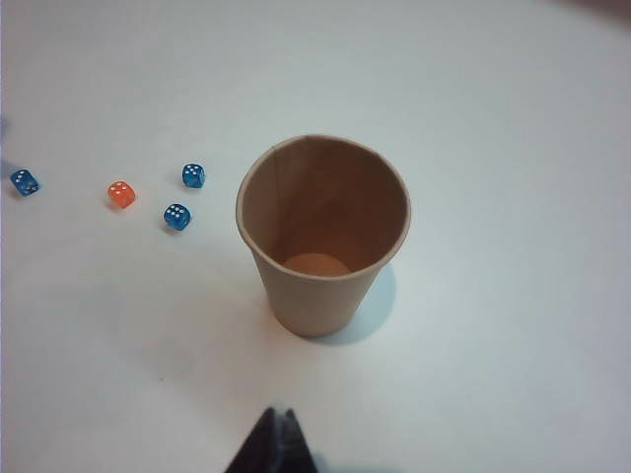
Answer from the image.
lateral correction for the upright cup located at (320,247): right by 5mm
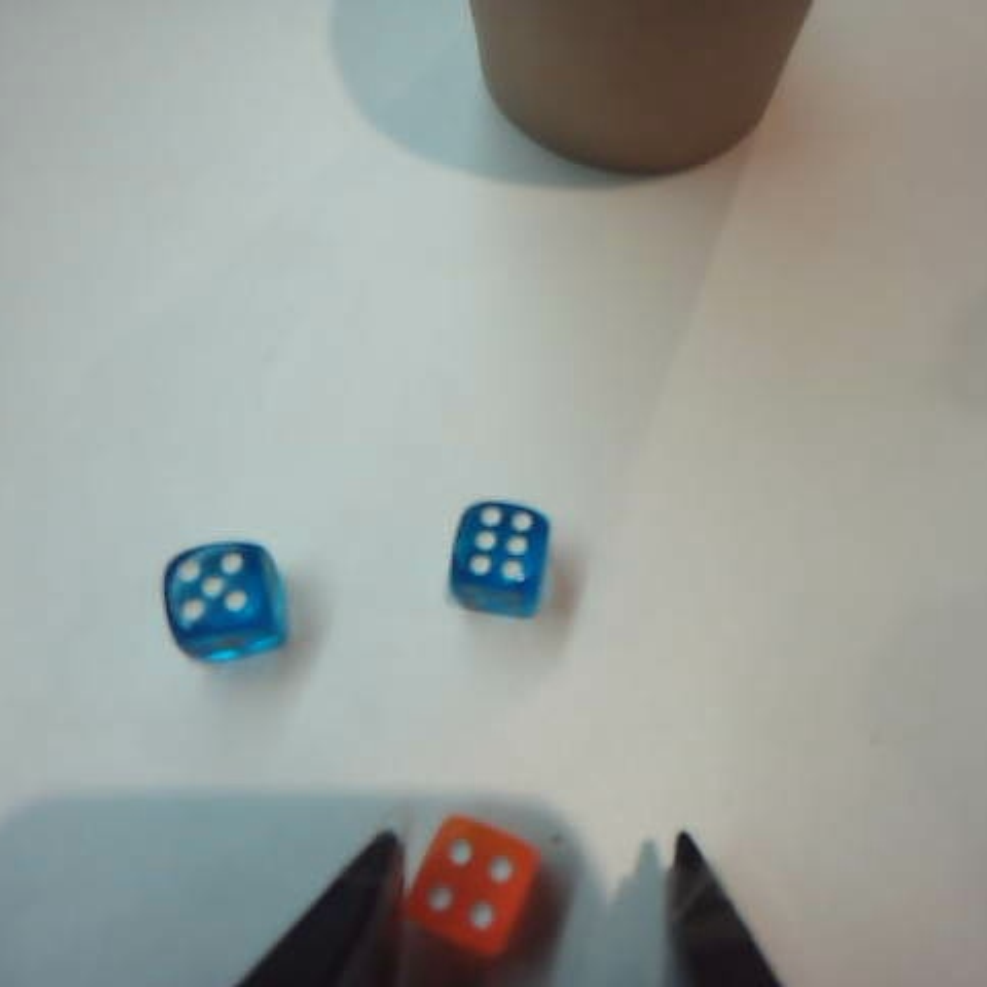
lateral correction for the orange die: left by 7mm
